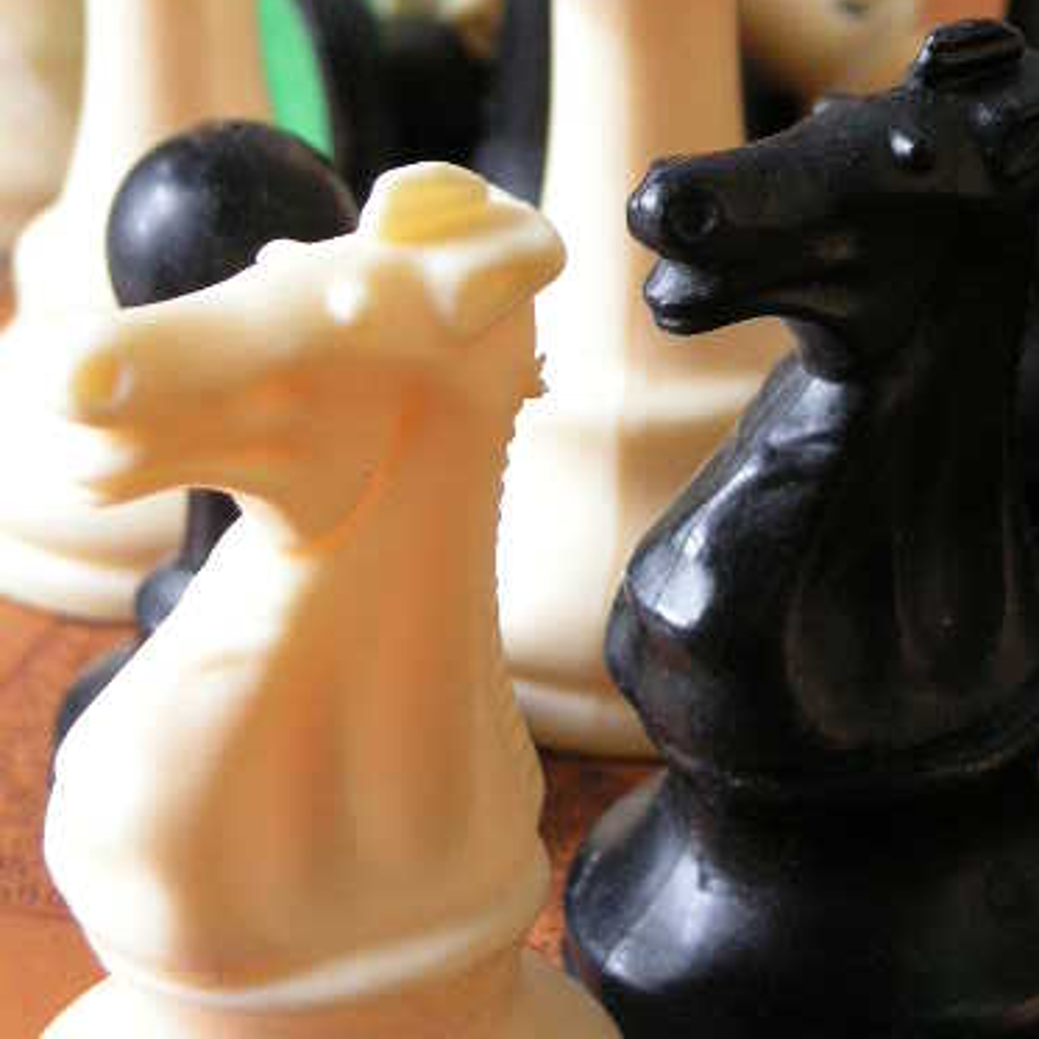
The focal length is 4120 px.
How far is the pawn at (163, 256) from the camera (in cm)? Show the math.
Endpoints: (299, 137), (53, 746)
Physical size ≈ 4.0 cm
Size in the image = sqrt((299 - 53)^2 + (746 - 137)^2) = 657 px
Distance from the camera = focal length * physical size / size in the image = 4120 * 4.0 / 657 = 25.1 cm
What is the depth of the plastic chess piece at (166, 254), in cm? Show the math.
Endpoints: (304, 142), (55, 749)
Physical size ≈ 3.9 cm
Size in the image = sqrt((304 - 55)^2 + (749 - 142)^2) = 656 px
Distance from the camera = focal length * physical size / size in the image = 4120 * 3.9 / 656 = 24.5 cm
